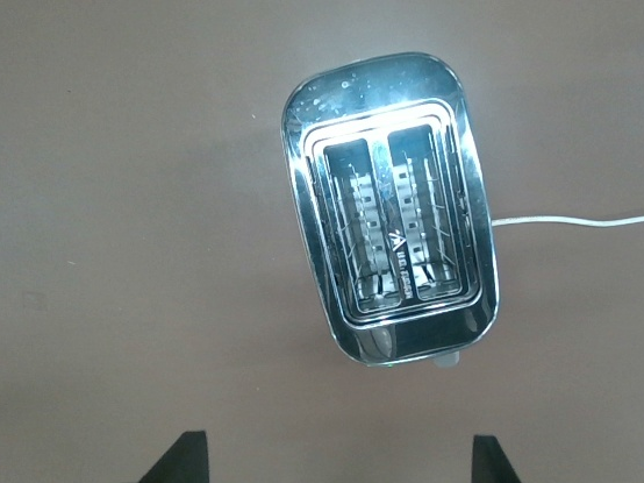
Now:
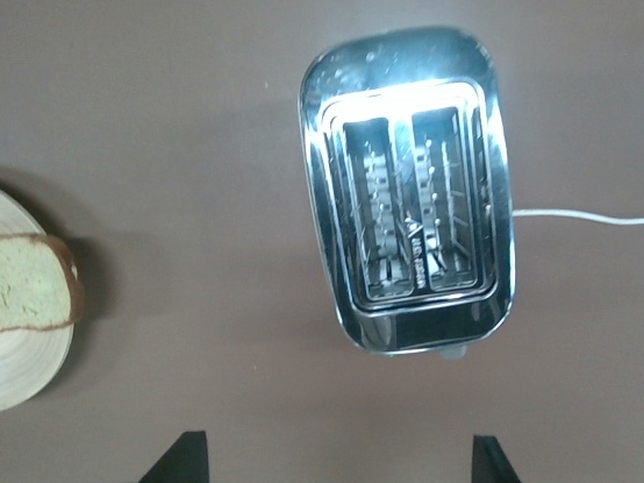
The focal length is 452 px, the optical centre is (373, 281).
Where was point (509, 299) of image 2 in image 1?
[495, 304]
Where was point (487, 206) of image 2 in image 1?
[467, 217]
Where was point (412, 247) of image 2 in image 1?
[397, 260]
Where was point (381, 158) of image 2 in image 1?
[366, 178]
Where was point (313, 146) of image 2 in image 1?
[297, 170]
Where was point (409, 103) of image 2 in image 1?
[385, 124]
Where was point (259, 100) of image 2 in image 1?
[247, 130]
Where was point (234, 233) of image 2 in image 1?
[230, 258]
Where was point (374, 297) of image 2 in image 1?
[365, 310]
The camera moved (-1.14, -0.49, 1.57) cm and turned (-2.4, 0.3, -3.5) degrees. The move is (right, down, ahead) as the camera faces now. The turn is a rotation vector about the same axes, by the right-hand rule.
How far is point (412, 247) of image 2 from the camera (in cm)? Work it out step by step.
Same point in image 1: (397, 260)
Lens distortion: small
Without the rotation = (397, 260) rotated by (2.4, -0.3, 3.5) degrees = (397, 242)
Disparity in x = 397 - 412 = -15 px
Pixels from centre = 397 - 373 = 24 px
Depth = (focal length · move right - pixels from centre · move ahead) / disparity = (452 · (-1.14) - 24 · 1.57) / (-15) = (-515.28 - 37.68) / (-15) = -552.96 / (-15) = 36.9 cm
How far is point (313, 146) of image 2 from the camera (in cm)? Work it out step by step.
Same point in image 1: (297, 170)
Lens distortion: small
Without the rotation = (297, 170) rotated by (2.4, -0.3, 3.5) degrees = (301, 145)
Disparity in x = 301 - 313 = -12 px
Pixels from centre = 301 - 373 = -72 px
Depth = (focal length · move right - pixels from centre · move ahead) / disparity = (452 · (-1.14) - (-72) · 1.57) / (-12) = (-515.28 - (-113.04)) / (-12) = -402.24 / (-12) = 33.5 cm
